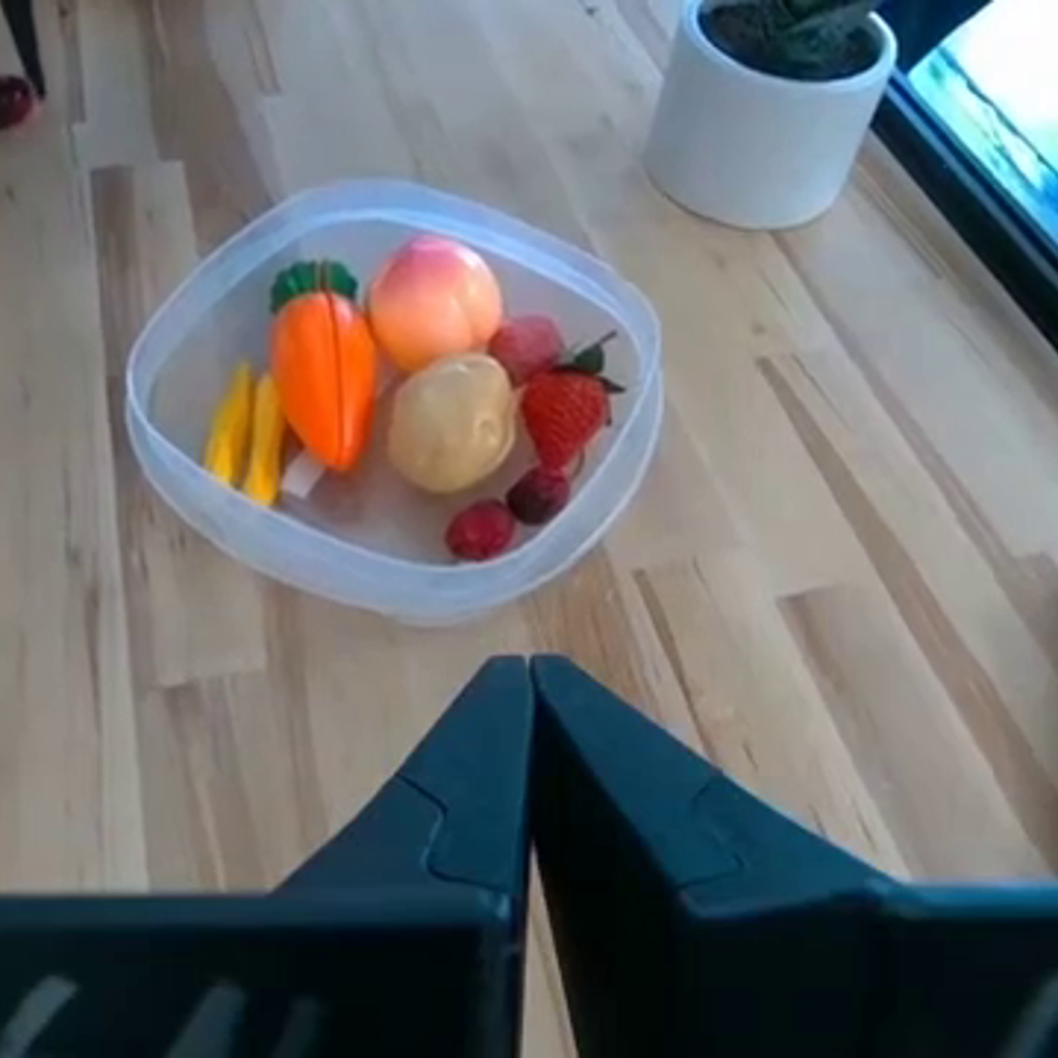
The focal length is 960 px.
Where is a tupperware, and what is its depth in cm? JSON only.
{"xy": [348, 542], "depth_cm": 35.1}
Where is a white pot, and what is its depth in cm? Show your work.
Pixel: (759, 133)
Opposite edges: (665, 83), (861, 135)
Size in pixels = sqrt((861 - 665)^2 + (135 - 83)^2) = 203 px
True size: about 9.9 cm
Distance from the camera = focal length * true size / size in pixels = 960 * 9.9 / 203 = 46.8 cm
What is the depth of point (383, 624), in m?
0.33
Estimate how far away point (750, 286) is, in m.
0.46
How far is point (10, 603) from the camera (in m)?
0.33
